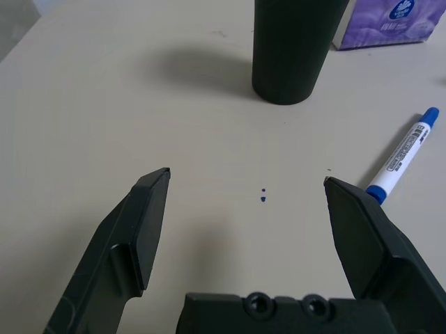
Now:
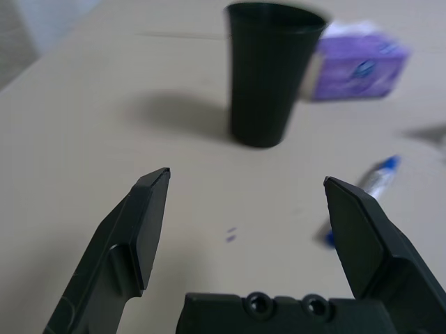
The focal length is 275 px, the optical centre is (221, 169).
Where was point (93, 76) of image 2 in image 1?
[101, 33]
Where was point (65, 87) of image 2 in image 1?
[73, 47]
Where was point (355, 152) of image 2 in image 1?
[389, 106]
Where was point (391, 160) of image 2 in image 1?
[432, 114]
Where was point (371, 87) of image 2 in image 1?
[410, 29]
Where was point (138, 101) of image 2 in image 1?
[152, 60]
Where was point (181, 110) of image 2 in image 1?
[198, 68]
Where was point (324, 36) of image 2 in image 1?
out of view
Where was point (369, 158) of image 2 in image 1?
[406, 112]
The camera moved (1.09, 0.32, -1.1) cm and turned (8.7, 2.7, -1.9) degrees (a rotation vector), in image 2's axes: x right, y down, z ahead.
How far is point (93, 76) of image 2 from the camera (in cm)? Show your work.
In image 1: (101, 33)
Lens distortion: small
Without the rotation = (101, 33) rotated by (-8.7, -2.7, 1.9) degrees = (97, 76)
Shift in x = 97 - 93 = 4 px, too small to triangulate
Depth by eye: about 39.2 cm
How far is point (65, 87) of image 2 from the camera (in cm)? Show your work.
In image 1: (73, 47)
Lens distortion: small
Without the rotation = (73, 47) rotated by (-8.7, -2.7, 1.9) degrees = (68, 87)
Shift in x = 68 - 65 = 3 px, too small to triangulate
Depth by eye: about 36.7 cm
